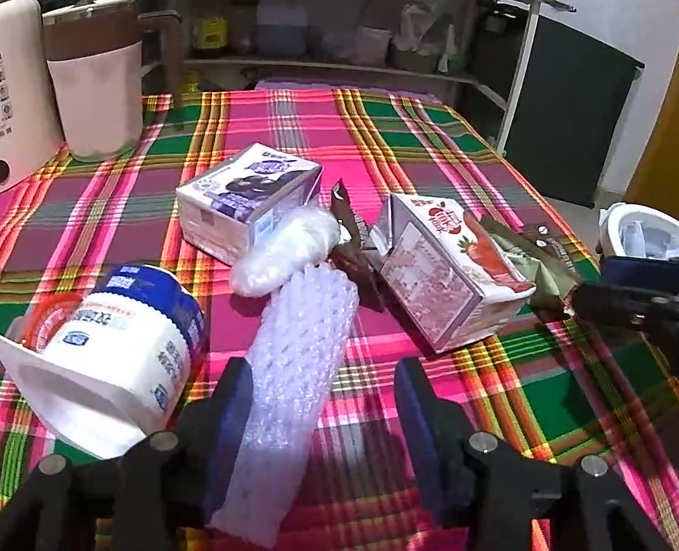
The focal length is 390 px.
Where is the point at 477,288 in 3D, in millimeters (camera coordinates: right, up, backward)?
(54, -5, -145)

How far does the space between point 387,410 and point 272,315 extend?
6.0 cm

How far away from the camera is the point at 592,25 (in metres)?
1.04

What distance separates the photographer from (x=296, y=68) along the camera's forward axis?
1.04m

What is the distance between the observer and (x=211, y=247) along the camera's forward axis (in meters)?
0.20

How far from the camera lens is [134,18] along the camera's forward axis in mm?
220

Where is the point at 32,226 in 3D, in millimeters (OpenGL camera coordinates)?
(-206, 32, -201)

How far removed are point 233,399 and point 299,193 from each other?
0.448 ft

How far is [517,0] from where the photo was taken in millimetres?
715

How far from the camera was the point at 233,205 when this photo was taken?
180mm

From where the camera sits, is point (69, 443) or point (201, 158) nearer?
point (69, 443)

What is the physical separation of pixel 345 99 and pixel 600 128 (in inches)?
51.53

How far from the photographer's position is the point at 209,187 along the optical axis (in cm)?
19.0

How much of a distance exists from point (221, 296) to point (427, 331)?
0.324ft

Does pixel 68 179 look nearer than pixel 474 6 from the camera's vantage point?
Yes

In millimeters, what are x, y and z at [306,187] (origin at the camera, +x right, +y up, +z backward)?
(-18, 49, -213)

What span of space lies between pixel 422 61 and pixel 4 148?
3.643 feet

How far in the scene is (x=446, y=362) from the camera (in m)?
0.17

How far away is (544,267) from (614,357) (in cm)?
7.0

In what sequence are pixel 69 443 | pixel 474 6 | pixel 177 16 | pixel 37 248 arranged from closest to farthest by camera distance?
pixel 69 443 → pixel 37 248 → pixel 177 16 → pixel 474 6

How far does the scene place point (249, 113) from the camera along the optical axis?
35.7 centimetres

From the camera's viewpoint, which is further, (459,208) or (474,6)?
(474,6)

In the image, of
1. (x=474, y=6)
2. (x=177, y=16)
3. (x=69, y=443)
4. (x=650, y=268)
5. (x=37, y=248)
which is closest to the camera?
(x=69, y=443)
